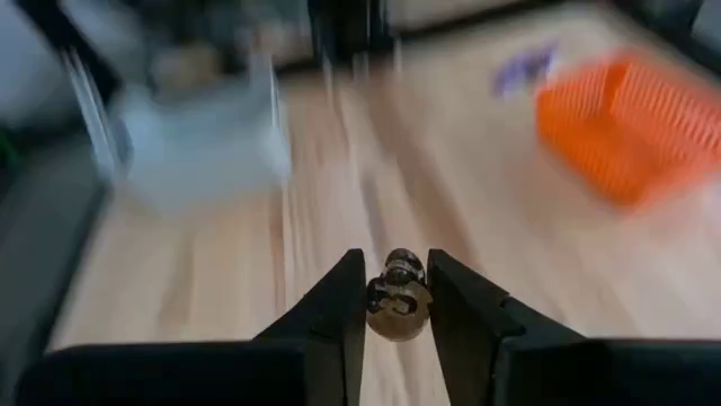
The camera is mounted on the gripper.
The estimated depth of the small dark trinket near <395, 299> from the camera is 9 centimeters.
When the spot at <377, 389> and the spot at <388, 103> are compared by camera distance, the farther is the spot at <388, 103>.
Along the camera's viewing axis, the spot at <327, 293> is 7 centimeters out.
